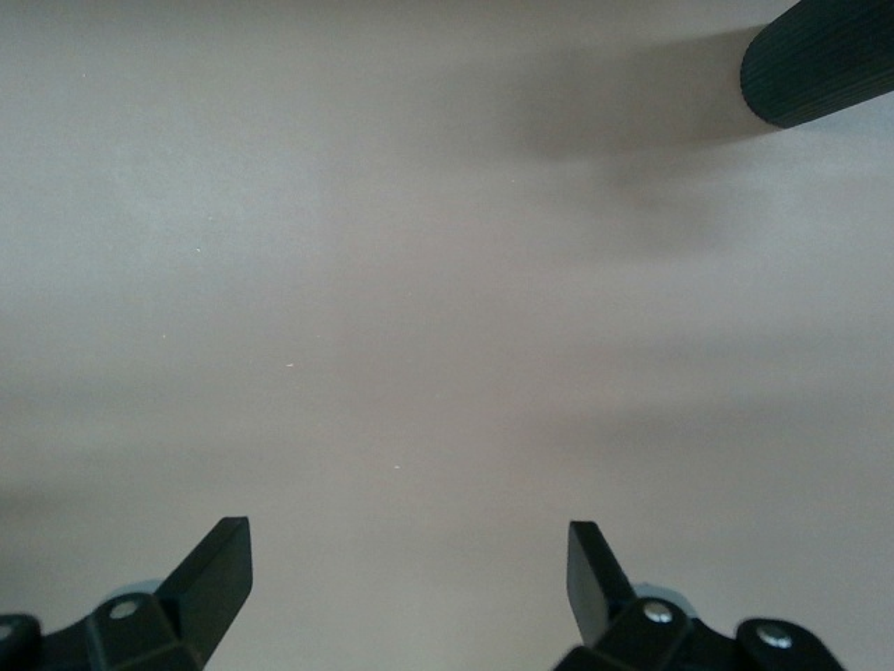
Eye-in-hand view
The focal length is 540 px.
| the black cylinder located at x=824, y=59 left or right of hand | right |
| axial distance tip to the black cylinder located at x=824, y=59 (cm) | 24 |
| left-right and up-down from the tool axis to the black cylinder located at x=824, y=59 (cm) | right: 28, then up: 23 |
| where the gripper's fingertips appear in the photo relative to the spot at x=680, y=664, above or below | above |
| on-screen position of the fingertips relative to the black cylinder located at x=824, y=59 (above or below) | below |
